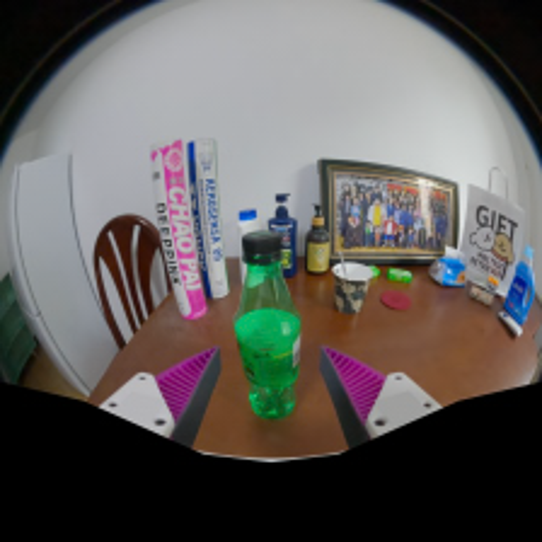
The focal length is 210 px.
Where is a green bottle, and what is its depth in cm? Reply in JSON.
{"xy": [267, 323], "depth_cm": 16.8}
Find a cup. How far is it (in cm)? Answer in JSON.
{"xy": [352, 281], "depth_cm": 41.0}
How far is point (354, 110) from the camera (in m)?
0.542
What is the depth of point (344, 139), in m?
0.598
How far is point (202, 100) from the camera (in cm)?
56.0
